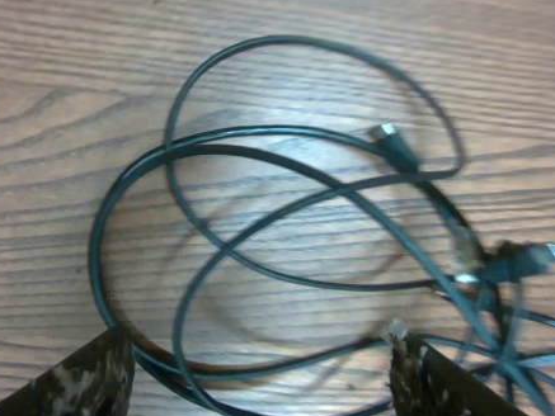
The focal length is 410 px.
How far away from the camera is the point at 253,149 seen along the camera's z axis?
0.21 metres

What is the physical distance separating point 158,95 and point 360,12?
114 mm

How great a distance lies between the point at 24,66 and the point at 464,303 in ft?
0.83

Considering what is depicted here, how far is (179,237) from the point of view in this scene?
206mm

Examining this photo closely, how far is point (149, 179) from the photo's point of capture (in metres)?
0.20

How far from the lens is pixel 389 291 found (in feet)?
0.74

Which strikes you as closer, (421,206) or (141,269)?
(141,269)

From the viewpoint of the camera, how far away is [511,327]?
0.23 metres

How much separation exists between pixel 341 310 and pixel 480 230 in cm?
9.1

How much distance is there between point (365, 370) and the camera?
0.23m

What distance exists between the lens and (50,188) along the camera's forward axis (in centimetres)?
19.6

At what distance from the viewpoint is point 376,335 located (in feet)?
0.74

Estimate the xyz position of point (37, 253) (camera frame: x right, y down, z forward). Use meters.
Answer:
(-0.116, 0.022, 0.196)

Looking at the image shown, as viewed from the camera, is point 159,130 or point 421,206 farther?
point 421,206

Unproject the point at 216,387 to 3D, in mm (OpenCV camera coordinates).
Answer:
(-32, 93, 212)

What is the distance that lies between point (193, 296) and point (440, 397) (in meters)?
0.15

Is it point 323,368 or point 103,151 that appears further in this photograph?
point 323,368

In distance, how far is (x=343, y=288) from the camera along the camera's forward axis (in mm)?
221

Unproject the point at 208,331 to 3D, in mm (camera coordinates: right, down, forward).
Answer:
(-35, 63, 211)

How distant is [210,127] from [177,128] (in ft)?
0.05

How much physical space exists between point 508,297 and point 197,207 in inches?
7.15
